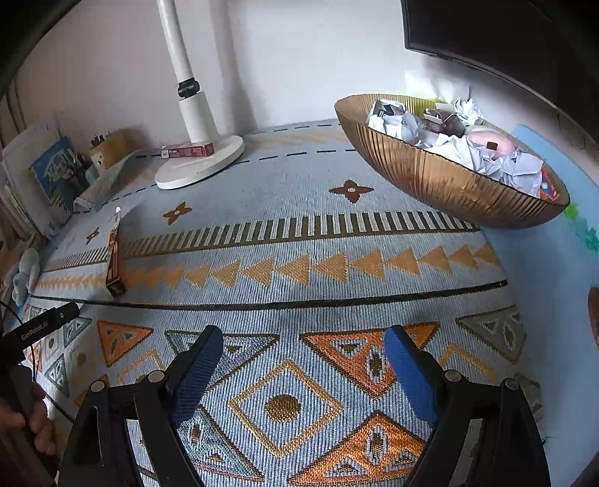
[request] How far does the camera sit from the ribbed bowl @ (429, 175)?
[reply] 120 mm.
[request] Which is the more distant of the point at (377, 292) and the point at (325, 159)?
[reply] The point at (325, 159).
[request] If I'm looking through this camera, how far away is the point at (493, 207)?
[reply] 104 mm.
